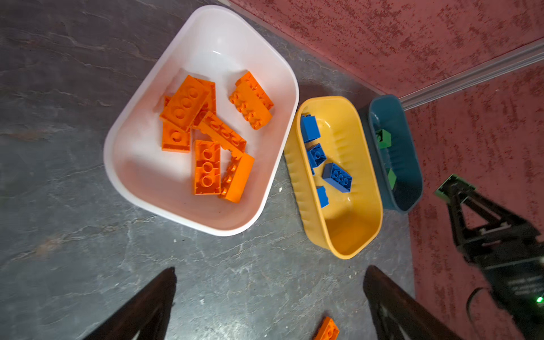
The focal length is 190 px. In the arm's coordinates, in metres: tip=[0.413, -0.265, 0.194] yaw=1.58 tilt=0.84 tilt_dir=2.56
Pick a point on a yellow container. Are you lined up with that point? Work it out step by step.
Yellow container: at (353, 229)
Spot straight below the gripper: (192, 237)
Error right in the picture ≈ 0.287 m
Error up in the picture ≈ -0.004 m
Picture right, in the arm's axes = (cos(yaw), sin(yaw)) = (cos(1.58), sin(1.58)) = (-0.009, 1.000)
Picture up, in the arm's axes = (-sin(yaw), cos(yaw)) = (-1.000, -0.009)
Move = error right · picture right + error up · picture up = 0.287 · (-0.009, 1.000) + (-0.004) · (-1.000, -0.009) = (0.001, 0.287) m
New position = tip + move = (0.413, -0.265) + (0.001, 0.287) = (0.414, 0.022) m
Length of the move = √(0.001² + 0.287²) = 0.287 m
Lined up (within 0.02 m)? 0.287 ≥ 0.02, so no
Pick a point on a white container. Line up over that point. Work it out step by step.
White container: at (224, 38)
Spot straight below the gripper: (192, 237)
Error right in the picture ≈ 0.015 m
Error up in the picture ≈ 0.252 m
Picture right, in the arm's axes = (cos(yaw), sin(yaw)) = (cos(1.58), sin(1.58)) = (-0.009, 1.000)
Picture up, in the arm's axes = (-sin(yaw), cos(yaw)) = (-1.000, -0.009)
Move = error right · picture right + error up · picture up = 0.015 · (-0.009, 1.000) + 0.252 · (-1.000, -0.009) = (-0.252, 0.013) m
New position = tip + move = (0.413, -0.265) + (-0.252, 0.013) = (0.161, -0.252) m
Length of the move = √((-0.252)² + 0.013²) = 0.252 m
Lined up to begin with (within 0.02 m)? 0.252 ≥ 0.02, so no
